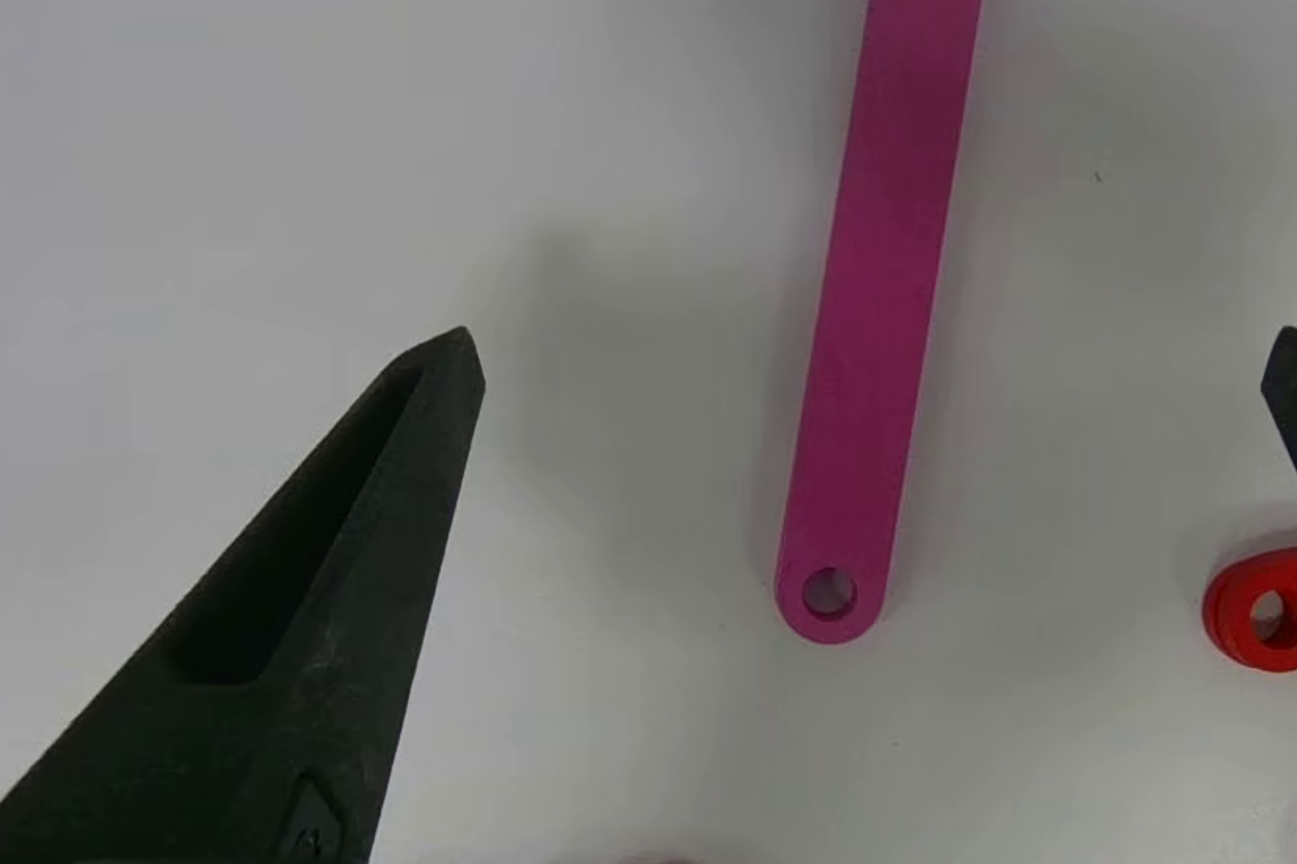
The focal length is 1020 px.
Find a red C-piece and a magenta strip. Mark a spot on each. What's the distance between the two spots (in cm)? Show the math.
Red C-piece: pixel (1264, 615), depth ≈ 17.2 cm
Magenta strip: pixel (882, 254), depth ≈ 16.3 cm
Offset across the image ≈ 9.0 cm
Depth offset = 17.2 - 16.3 = 0.9 cm
Straight-line distance = √(offset across the image² + depth offset²) = √(9.0² + 0.9²) = 9.0 cm
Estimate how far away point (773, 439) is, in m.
0.17
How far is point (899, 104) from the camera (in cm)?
16.3
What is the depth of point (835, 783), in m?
0.17
